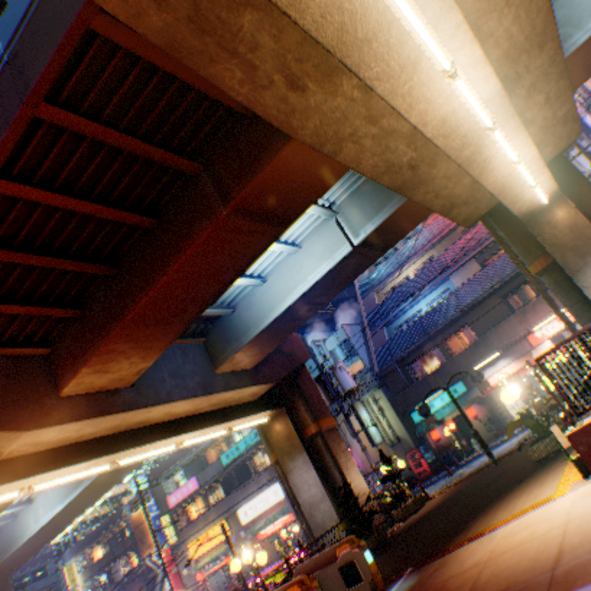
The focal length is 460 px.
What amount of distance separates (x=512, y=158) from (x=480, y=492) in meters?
9.55

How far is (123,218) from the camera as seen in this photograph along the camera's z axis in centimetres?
1034

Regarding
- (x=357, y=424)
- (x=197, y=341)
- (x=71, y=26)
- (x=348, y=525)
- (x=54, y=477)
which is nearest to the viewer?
(x=71, y=26)

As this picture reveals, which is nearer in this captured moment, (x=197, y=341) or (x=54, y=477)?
(x=54, y=477)

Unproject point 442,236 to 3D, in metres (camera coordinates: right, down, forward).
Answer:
(11.19, -4.53, 33.60)

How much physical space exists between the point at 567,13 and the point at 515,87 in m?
3.74

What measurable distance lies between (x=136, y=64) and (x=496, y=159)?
24.9 ft

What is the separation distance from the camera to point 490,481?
1402 cm

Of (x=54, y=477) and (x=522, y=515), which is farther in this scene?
(x=54, y=477)

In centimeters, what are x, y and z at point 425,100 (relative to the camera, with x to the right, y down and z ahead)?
(207, -310, 694)

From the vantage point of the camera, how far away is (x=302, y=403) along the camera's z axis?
20.8 meters

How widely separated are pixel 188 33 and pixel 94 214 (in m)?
5.31

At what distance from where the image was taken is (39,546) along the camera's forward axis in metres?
27.3

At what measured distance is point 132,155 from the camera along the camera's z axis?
9505 mm

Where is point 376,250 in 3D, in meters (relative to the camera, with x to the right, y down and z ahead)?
(2.73, -1.52, 15.01)

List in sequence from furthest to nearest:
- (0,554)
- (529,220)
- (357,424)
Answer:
(357,424)
(0,554)
(529,220)

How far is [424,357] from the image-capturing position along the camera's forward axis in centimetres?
3172

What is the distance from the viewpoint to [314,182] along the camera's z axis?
33.1 ft

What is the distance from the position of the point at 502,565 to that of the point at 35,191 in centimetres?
1001

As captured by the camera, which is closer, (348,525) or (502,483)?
(502,483)

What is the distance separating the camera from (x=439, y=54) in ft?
19.7

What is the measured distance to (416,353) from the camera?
31.6 metres

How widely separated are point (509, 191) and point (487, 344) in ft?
57.4
